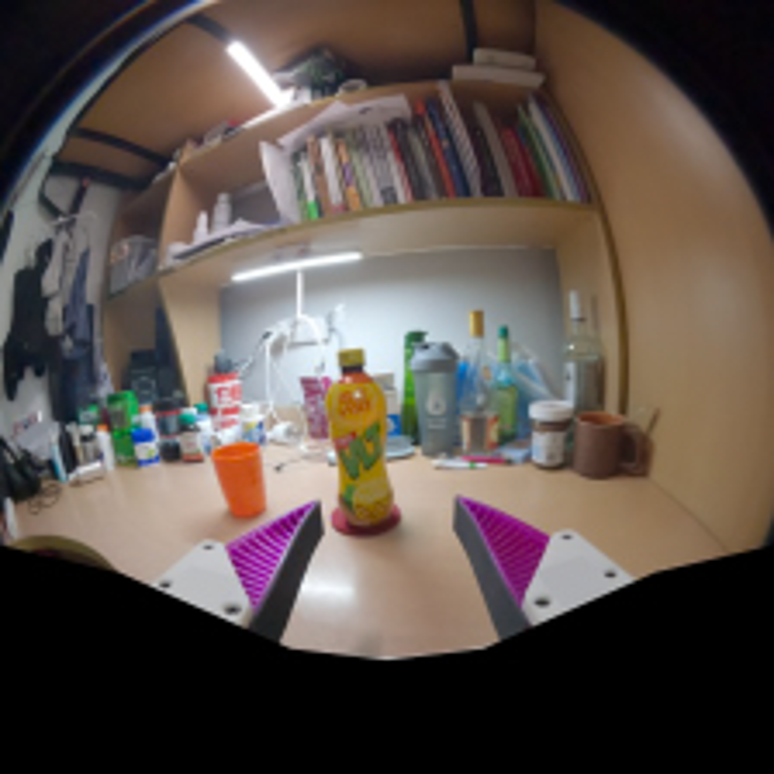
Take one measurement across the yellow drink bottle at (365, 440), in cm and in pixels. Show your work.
Real size: about 5.4 cm
Edge pixels: (332, 442), (383, 439)
Apparent size = sqrt((383 - 332)^2 + (442 - 439)^2) = 51 px
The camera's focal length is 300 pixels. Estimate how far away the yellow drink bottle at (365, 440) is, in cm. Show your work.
Depth = focal length * real size / apparent size = 300 * 5.4 / 51 = 31.8 cm
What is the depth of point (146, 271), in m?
0.62
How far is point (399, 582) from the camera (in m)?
0.24
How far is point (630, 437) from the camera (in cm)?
38.0
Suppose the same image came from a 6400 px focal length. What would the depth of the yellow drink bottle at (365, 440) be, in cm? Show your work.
Depth = focal length * real size / apparent size = 6400 * 5.4 / 51 = 677.6 cm
